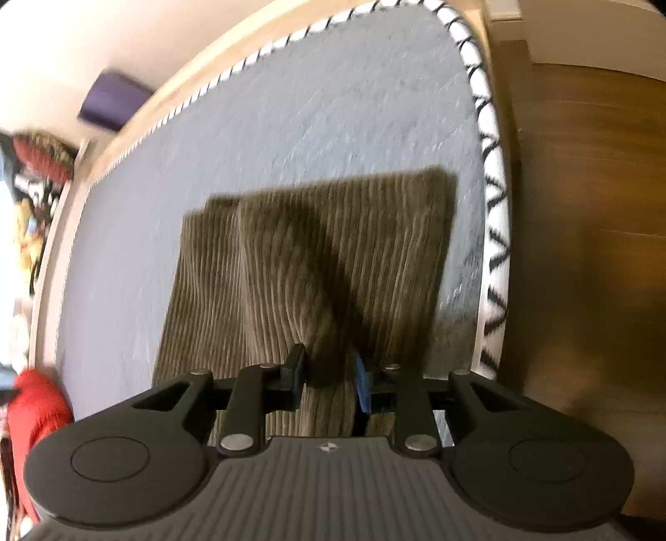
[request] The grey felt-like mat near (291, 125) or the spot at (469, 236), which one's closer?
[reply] The spot at (469, 236)
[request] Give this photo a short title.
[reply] Gripper over a ribbed brown cloth
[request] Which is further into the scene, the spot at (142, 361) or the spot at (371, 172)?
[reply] The spot at (142, 361)
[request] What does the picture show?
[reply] A black gripper reaches over a ribbed brown cloth lying on a grey surface with a black-and-white patterned edge, with a dark wooden floor to the right.
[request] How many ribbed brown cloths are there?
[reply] One
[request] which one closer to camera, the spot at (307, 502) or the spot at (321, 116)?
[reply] The spot at (307, 502)
